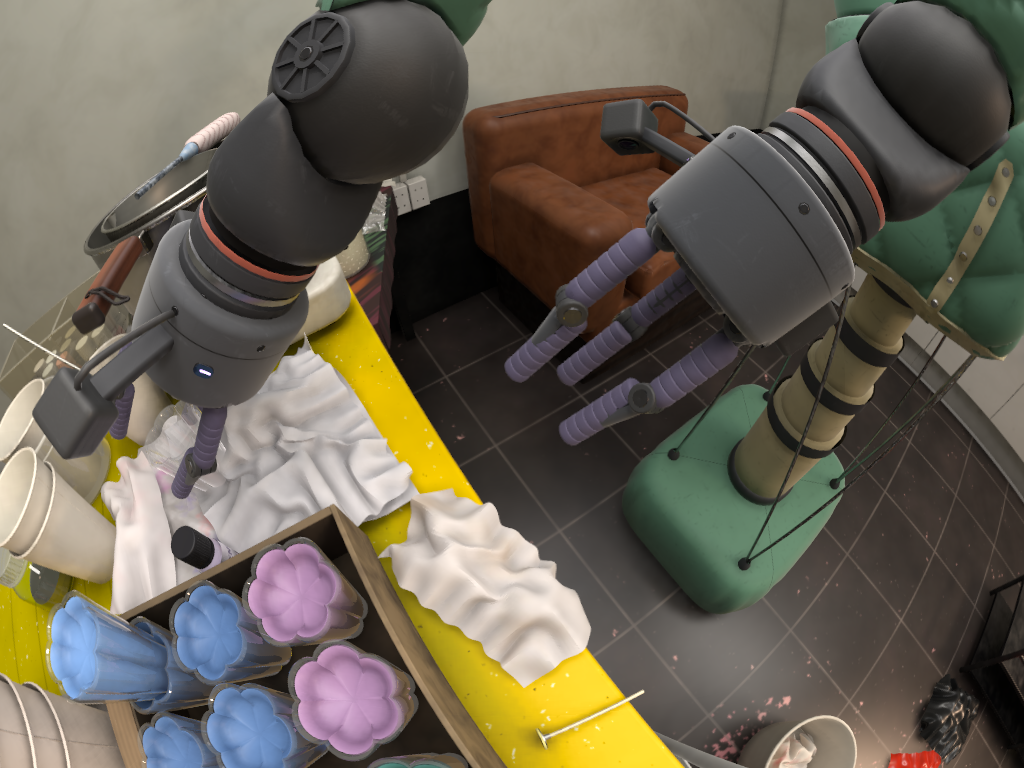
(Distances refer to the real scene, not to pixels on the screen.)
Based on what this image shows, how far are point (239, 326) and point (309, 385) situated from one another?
138 millimetres

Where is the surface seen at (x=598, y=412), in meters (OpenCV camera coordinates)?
(0.041, 0.014, 0.198)

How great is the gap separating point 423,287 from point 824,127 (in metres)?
1.385

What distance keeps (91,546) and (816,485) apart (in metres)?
1.213

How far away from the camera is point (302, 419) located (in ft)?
0.887

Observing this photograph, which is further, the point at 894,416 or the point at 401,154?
the point at 894,416

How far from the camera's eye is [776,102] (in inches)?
63.39

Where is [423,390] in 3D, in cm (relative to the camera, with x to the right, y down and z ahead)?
(-27.4, 2.0, 129.2)

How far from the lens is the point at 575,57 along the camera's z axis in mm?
1064

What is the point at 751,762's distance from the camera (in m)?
0.532

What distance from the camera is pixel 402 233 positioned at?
1.212 metres

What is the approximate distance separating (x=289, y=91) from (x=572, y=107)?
1155mm

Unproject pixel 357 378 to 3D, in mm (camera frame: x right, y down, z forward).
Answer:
(-118, -4, 309)

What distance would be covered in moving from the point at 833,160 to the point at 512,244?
105.0cm

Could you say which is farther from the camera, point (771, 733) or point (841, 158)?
point (771, 733)

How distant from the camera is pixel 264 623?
14.5 centimetres

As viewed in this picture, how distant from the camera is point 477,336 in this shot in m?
1.427

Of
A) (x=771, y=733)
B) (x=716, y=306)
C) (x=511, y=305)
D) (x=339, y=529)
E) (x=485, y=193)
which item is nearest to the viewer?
(x=716, y=306)

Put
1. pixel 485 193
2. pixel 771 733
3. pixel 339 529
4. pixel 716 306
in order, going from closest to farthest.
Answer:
pixel 716 306, pixel 339 529, pixel 771 733, pixel 485 193

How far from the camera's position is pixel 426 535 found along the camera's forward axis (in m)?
0.222

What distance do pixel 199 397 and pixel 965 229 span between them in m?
0.575

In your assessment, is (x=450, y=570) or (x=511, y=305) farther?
(x=511, y=305)

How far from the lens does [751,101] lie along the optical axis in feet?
5.284
